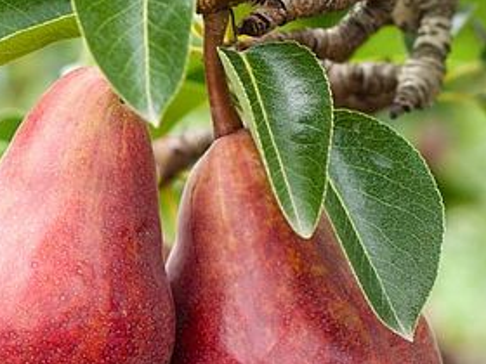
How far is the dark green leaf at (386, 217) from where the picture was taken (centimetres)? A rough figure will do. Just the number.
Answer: 53
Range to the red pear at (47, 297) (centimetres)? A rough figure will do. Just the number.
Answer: 52
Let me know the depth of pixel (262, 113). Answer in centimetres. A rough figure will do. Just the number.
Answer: 52
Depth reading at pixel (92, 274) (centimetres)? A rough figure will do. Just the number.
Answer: 52
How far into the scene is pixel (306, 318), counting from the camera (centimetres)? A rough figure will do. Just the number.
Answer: 53
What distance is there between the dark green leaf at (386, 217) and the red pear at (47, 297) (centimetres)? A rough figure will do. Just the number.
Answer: 8
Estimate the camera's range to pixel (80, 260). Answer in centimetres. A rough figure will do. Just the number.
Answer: 53
